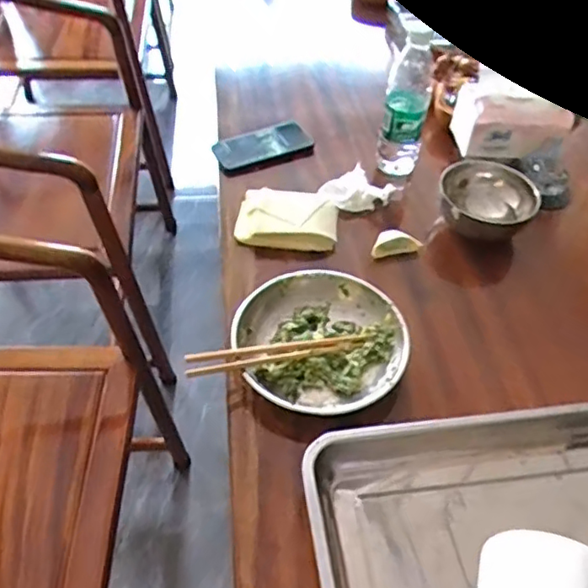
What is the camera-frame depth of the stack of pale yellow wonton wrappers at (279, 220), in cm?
81.2
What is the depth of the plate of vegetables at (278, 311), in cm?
67.6
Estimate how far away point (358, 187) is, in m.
0.849
